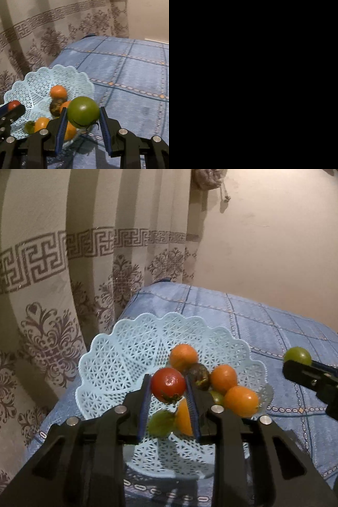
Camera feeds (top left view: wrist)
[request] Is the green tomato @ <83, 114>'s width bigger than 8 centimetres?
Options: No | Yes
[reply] No
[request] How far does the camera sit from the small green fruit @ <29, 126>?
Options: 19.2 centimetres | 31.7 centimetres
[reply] 19.2 centimetres
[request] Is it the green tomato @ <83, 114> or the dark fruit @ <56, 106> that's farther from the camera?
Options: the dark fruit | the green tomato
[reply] the dark fruit
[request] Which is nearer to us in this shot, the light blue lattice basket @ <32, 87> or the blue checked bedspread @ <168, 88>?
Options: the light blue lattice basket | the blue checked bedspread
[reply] the blue checked bedspread
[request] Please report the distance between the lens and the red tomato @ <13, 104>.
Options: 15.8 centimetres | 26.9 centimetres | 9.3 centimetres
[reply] 15.8 centimetres
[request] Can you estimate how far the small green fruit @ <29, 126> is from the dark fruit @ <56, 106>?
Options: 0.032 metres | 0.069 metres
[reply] 0.069 metres
